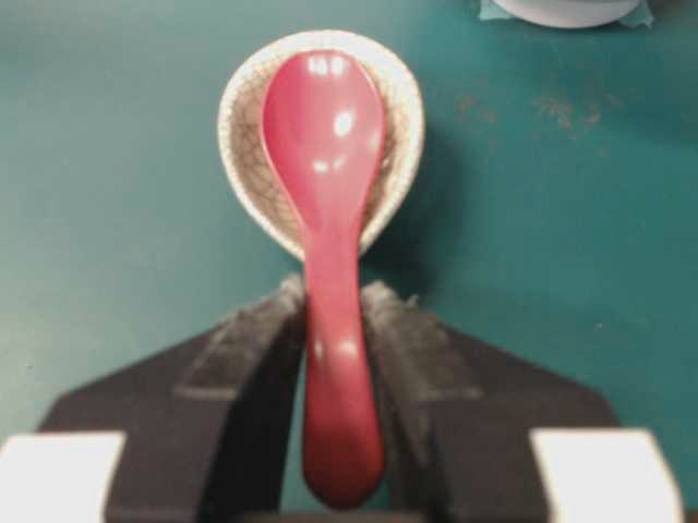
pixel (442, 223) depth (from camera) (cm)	22.9
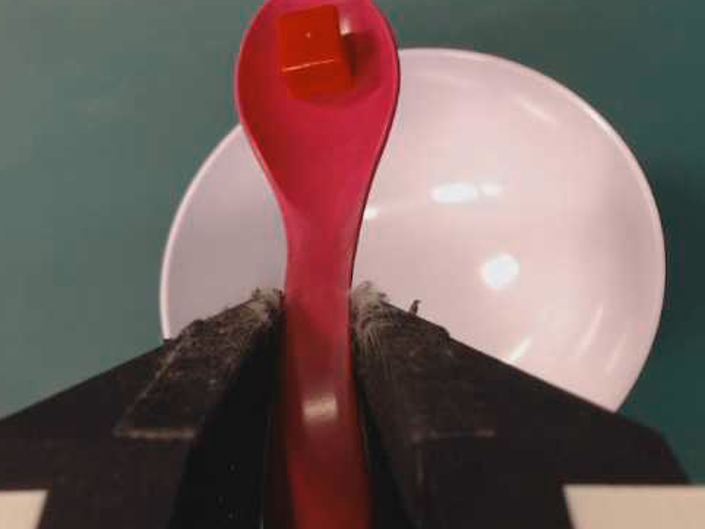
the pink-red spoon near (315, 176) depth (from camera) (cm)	17.2
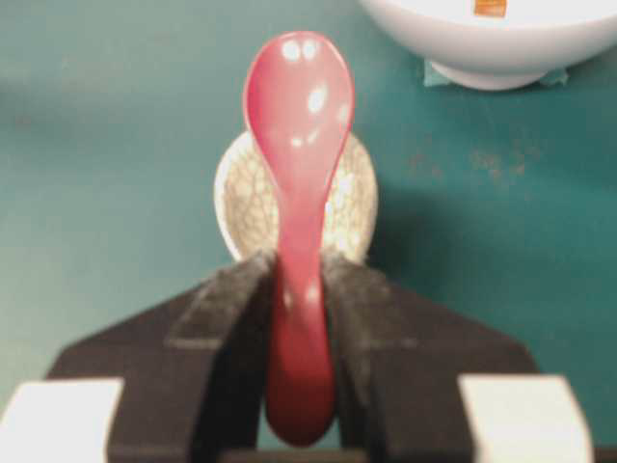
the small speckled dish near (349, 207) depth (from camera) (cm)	24.8
